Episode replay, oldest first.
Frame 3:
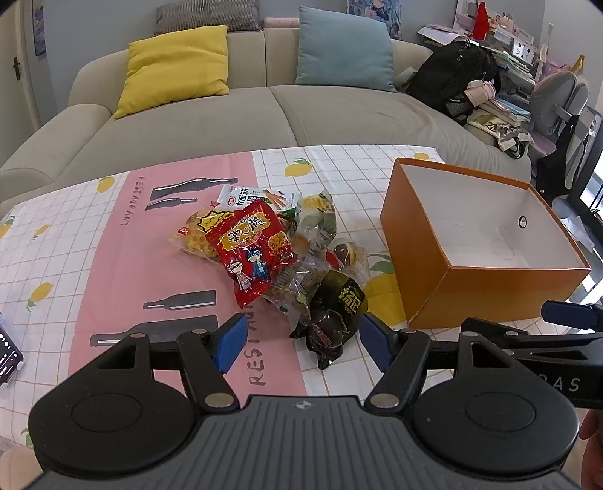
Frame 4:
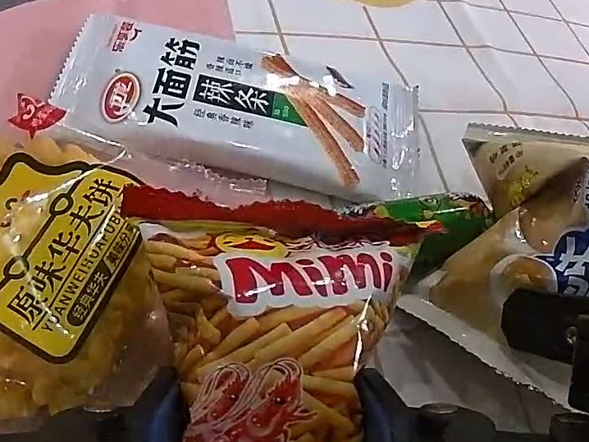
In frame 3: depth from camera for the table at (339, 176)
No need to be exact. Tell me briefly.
The table at (339, 176) has a depth from the camera of 54 cm.
